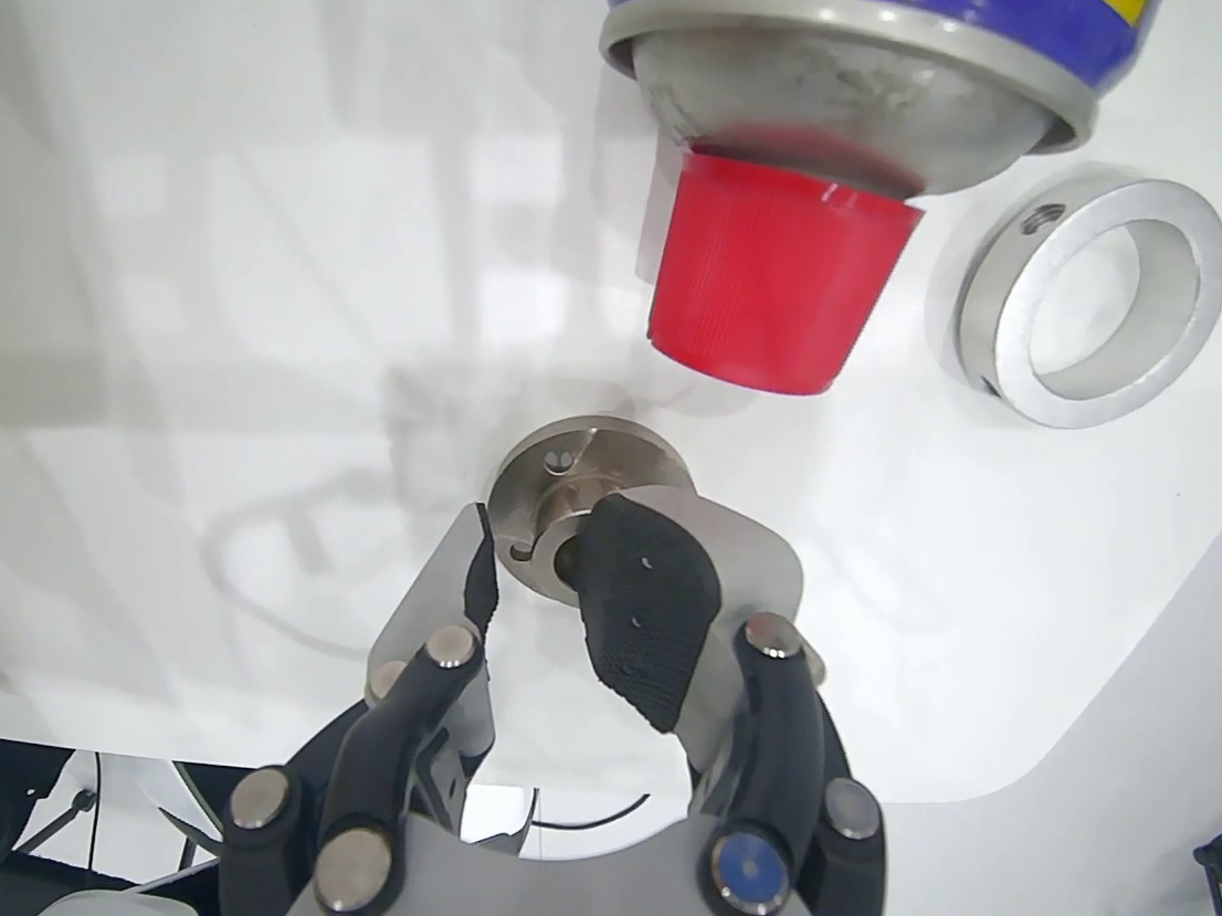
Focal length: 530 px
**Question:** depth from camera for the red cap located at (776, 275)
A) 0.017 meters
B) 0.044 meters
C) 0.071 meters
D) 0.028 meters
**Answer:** C) 0.071 meters

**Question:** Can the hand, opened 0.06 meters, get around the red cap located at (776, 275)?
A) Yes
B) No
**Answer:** A) Yes

